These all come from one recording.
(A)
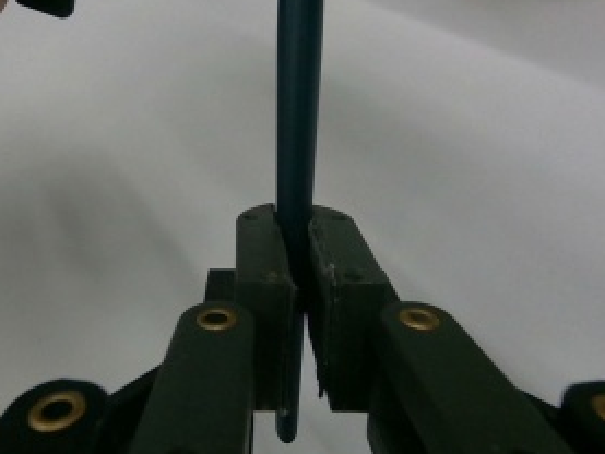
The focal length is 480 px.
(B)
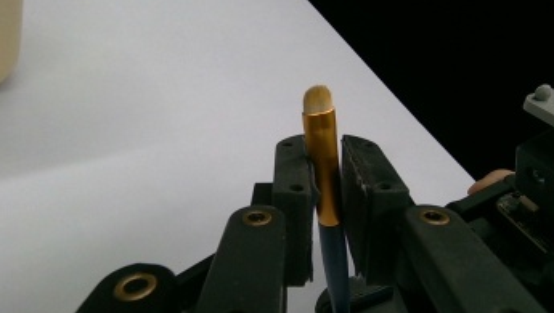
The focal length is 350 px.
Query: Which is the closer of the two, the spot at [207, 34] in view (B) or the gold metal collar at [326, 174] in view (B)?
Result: the gold metal collar at [326, 174] in view (B)
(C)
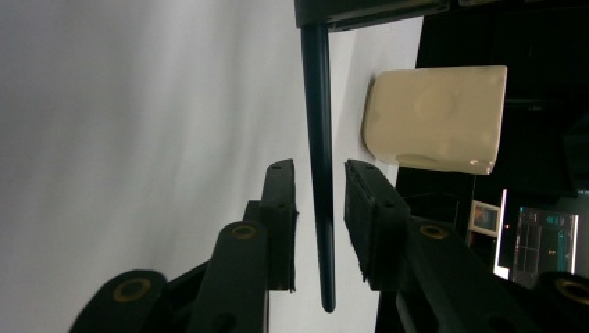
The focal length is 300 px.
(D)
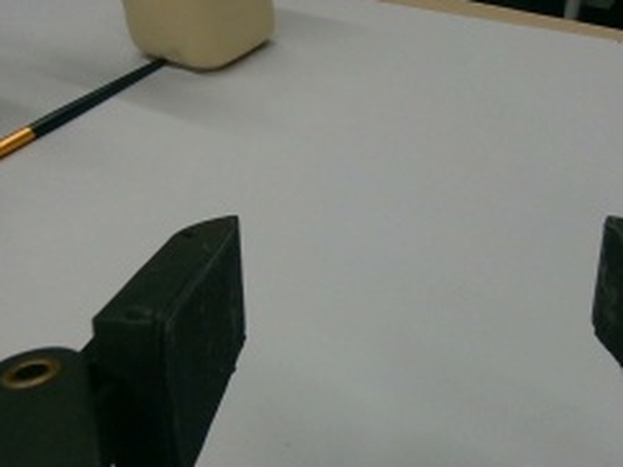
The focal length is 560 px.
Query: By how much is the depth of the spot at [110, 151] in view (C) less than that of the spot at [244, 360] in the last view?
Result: 11.0 cm
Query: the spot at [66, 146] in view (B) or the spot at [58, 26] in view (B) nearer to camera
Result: the spot at [66, 146] in view (B)
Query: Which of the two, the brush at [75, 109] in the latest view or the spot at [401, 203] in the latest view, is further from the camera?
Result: the brush at [75, 109] in the latest view
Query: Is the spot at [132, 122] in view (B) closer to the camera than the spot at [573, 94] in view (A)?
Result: no
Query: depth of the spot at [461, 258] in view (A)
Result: around 15.2 cm
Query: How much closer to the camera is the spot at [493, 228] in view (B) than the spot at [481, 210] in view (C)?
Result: 129.7 cm
